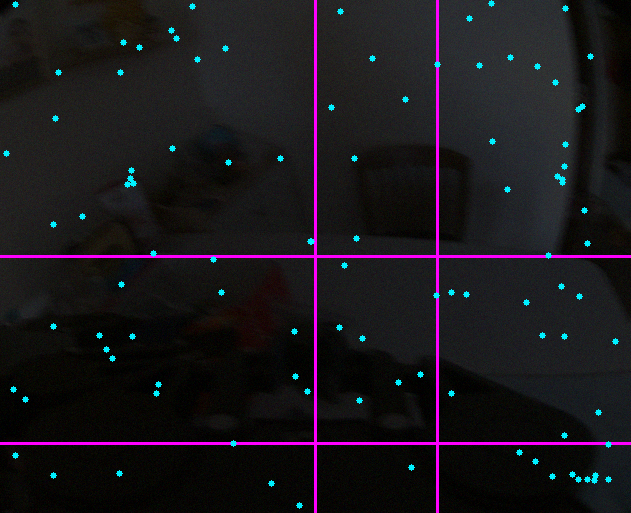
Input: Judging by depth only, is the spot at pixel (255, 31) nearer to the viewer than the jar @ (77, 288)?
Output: No.
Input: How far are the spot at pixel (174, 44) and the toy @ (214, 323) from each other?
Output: Roughly 134.9 centimeters.
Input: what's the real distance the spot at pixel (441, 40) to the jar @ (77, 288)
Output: Roughly 127.8 centimeters.
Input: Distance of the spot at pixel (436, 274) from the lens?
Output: Roughly 47.2 centimeters.
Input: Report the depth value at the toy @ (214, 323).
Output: Roughly 19.2 centimeters.
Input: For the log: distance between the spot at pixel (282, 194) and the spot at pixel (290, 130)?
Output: Roughly 28.7 centimeters.
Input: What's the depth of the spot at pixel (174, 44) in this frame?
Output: Roughly 89.8 centimeters.
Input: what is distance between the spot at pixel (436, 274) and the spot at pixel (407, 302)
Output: Roughly 8.3 centimeters.
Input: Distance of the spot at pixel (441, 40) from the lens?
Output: Roughly 73.0 centimeters.
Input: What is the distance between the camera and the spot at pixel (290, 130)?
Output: Roughly 115.9 centimeters.
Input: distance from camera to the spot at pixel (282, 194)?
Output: Roughly 122.1 centimeters.
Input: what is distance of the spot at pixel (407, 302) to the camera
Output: Roughly 43.8 centimeters.
